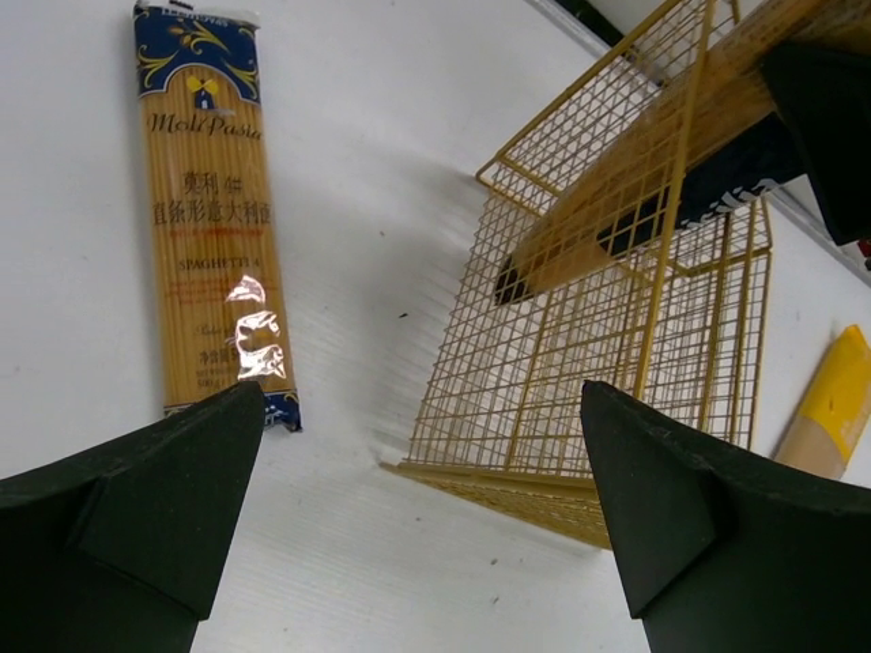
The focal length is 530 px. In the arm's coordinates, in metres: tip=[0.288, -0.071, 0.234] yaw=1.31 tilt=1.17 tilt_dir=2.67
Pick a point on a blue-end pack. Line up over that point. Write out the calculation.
Blue-end pack: pixel (211, 231)
Spot straight below the gripper: (283, 430)
Gap right in the picture ≈ -0.053 m
Gap up in the picture ≈ 0.116 m
Picture right, in the arm's axes = (cos(yaw), sin(yaw)) = (cos(1.31), sin(1.31)) = (0.258, 0.966)
Picture up, in the arm's axes = (-sin(yaw), cos(yaw)) = (-0.966, 0.258)
Move = gap right * picture right + gap up * picture up = -0.053 * (0.258, 0.966) + 0.116 * (-0.966, 0.258) = (-0.126, -0.021) m
Target = tip + move = (0.288, -0.071) + (-0.126, -0.021) = (0.162, -0.092) m
Length of the move = sqrt((-0.126)^2 + (-0.021)^2) = 0.128 m
Lined up already (within 0.02 m)? 0.128 >= 0.02, so no
